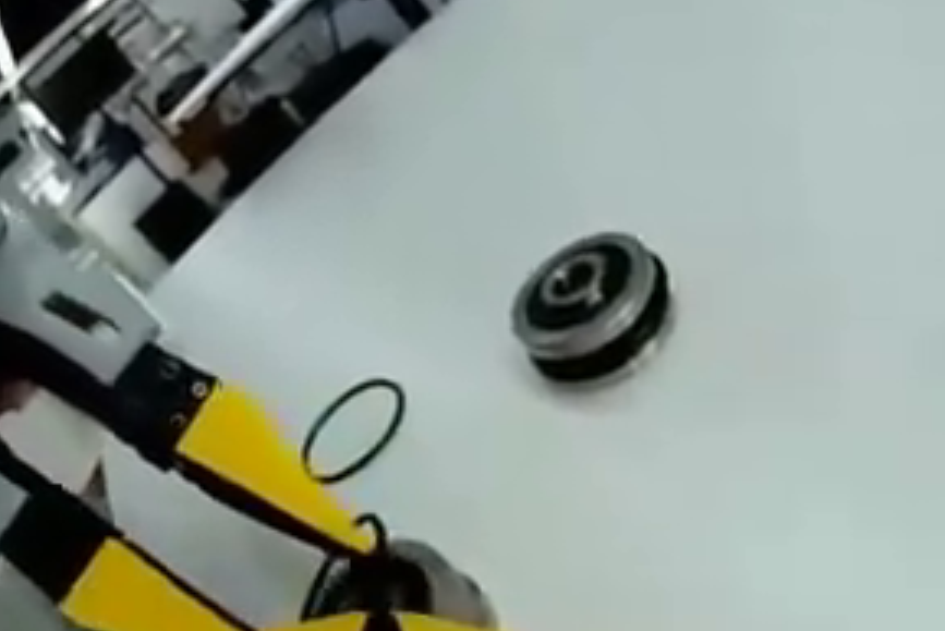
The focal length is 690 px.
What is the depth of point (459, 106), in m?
0.405
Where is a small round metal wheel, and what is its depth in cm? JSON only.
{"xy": [596, 302], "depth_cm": 16.4}
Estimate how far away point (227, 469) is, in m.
0.142
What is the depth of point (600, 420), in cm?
16.2
